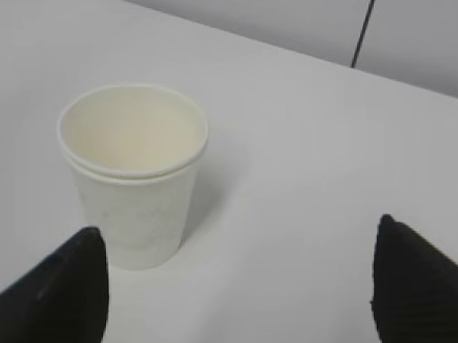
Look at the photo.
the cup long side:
3.9in.
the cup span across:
2.6in.
